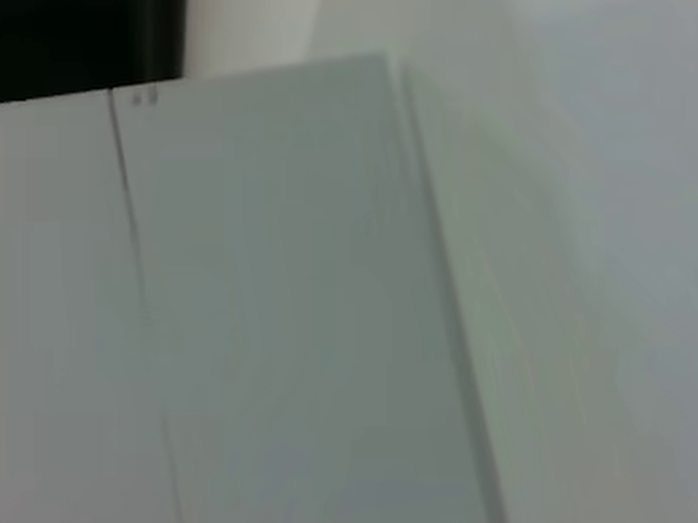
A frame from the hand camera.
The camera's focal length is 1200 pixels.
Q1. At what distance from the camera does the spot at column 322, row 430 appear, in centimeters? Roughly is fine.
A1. about 145 centimeters

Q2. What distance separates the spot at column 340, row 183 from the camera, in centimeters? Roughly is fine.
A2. about 153 centimeters

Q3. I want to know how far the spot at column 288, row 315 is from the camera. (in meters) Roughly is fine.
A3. about 1.49 meters

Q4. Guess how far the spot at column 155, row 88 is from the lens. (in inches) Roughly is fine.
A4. about 62 inches

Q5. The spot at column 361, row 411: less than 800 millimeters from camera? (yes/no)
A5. no

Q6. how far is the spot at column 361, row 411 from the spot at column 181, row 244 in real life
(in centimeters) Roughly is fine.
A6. about 31 centimeters

